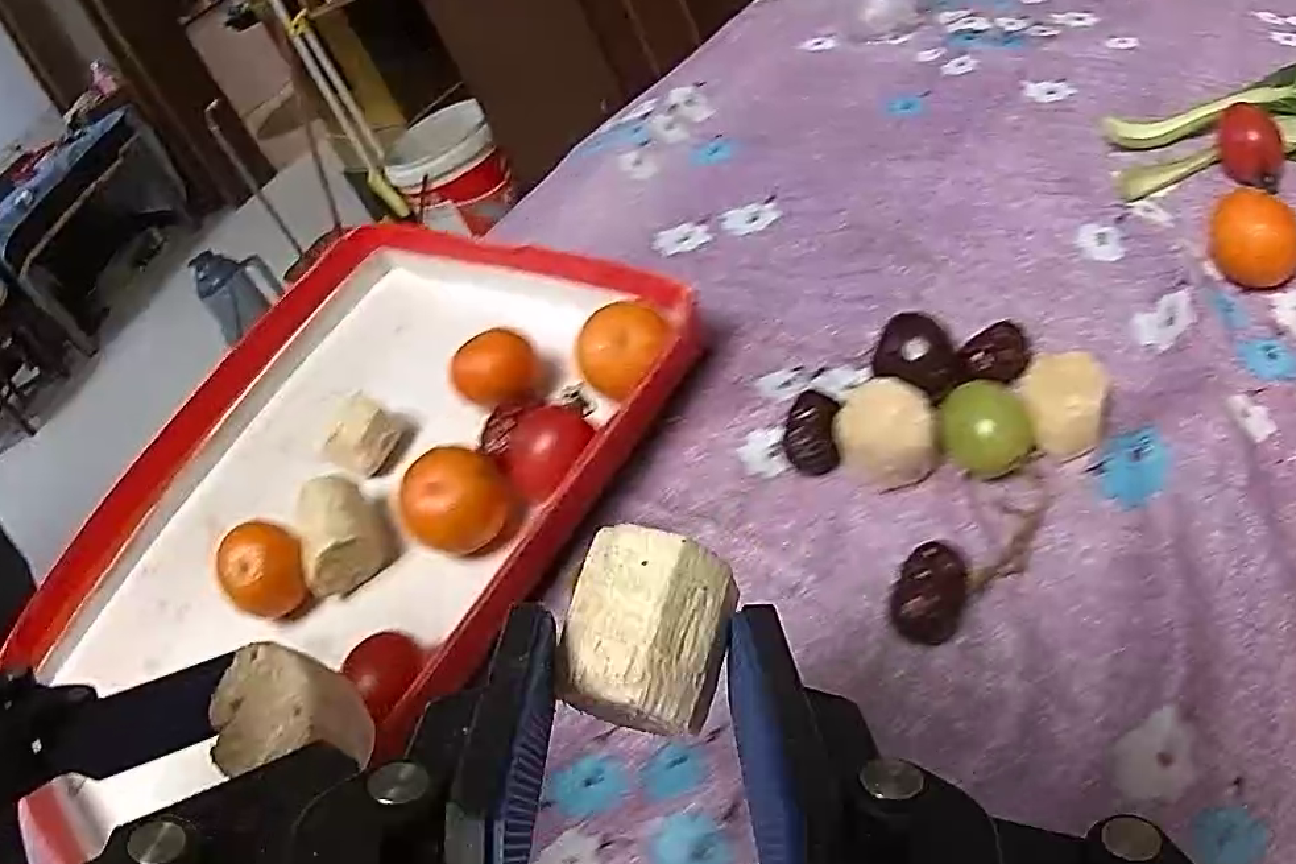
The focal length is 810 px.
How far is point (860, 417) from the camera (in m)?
0.227
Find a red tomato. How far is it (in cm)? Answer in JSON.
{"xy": [545, 443], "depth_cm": 25.7}
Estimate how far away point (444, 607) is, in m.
0.258
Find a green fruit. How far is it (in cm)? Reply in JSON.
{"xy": [984, 420], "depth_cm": 21.1}
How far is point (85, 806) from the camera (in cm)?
24.0
